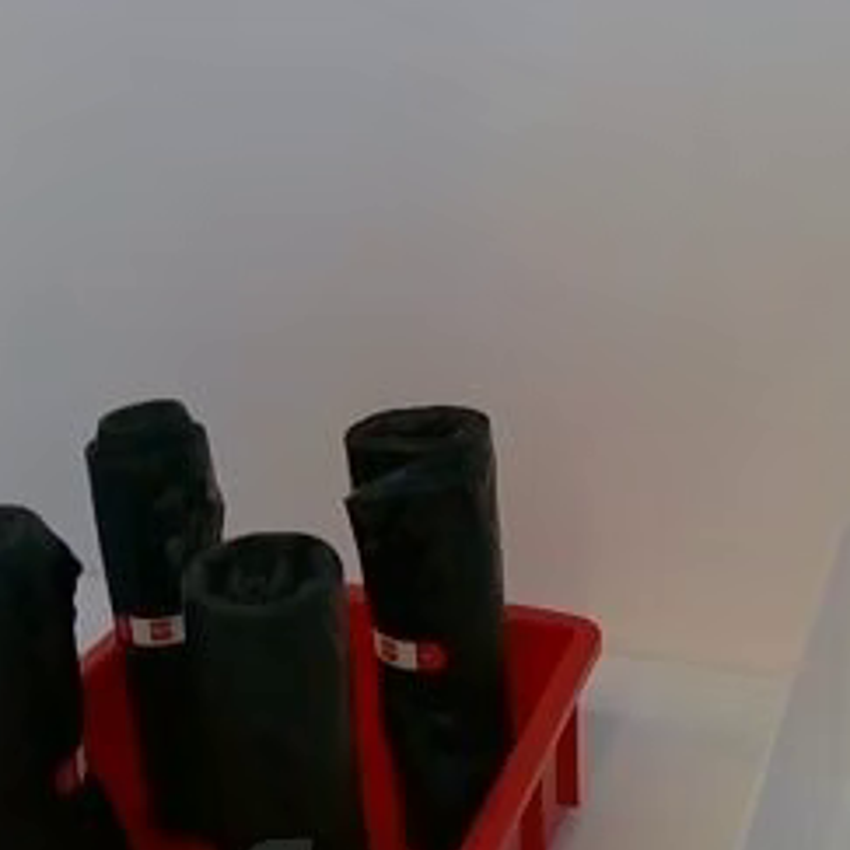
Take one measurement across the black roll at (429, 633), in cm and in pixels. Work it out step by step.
True size ≈ 4.3 cm
Endpoints: (374, 637), (503, 628)
Apparent size = √((503 − 374)² + (637 − 628)²) = 129 px
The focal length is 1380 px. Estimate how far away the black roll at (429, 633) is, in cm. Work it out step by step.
Distance = focal length × true size ÷ apparent size = 1380 × 4.3 ÷ 129 = 46.0 cm
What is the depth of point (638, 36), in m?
0.52
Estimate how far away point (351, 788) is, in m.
0.37
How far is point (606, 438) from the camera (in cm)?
59.0
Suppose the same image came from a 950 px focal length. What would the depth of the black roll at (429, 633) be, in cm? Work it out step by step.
Distance = focal length × true size ÷ apparent size = 950 × 4.3 ÷ 129 = 31.7 cm
